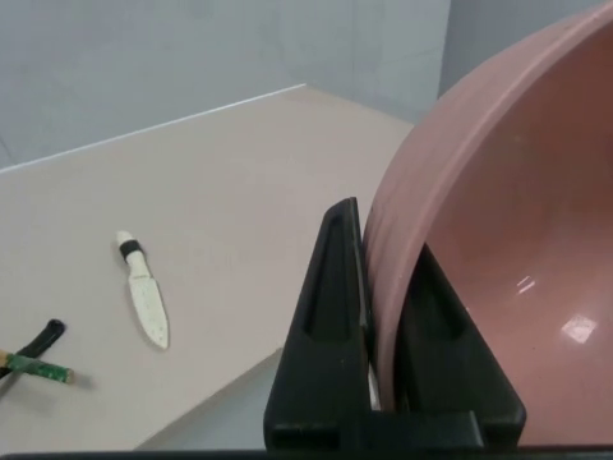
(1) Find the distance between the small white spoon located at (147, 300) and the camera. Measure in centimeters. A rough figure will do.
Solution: About 45 cm from the camera.
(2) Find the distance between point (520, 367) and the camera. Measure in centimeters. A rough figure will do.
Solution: About 14 cm from the camera.
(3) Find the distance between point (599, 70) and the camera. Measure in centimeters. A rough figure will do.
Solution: About 11 cm from the camera.
